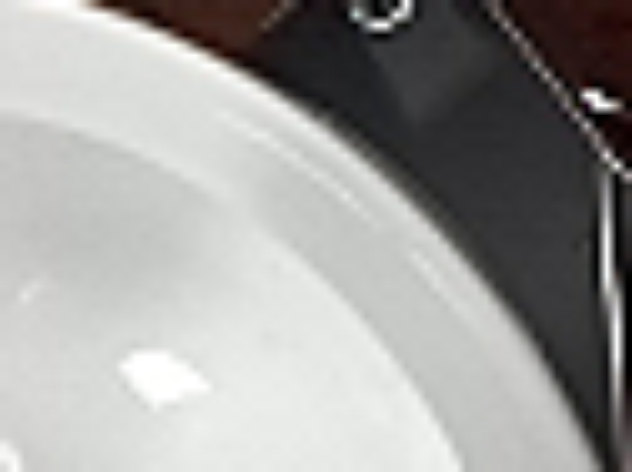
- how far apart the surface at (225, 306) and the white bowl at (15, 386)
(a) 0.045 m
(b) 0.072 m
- (a)
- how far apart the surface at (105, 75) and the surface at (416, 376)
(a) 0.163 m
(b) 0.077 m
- (b)
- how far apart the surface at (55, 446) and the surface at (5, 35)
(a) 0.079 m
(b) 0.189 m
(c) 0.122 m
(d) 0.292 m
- (a)
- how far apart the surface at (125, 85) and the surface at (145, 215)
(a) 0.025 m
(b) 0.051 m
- (a)
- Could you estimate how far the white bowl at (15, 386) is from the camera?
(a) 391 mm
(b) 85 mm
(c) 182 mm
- (c)
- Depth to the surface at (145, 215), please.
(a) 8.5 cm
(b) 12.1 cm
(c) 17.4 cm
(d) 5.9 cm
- (c)
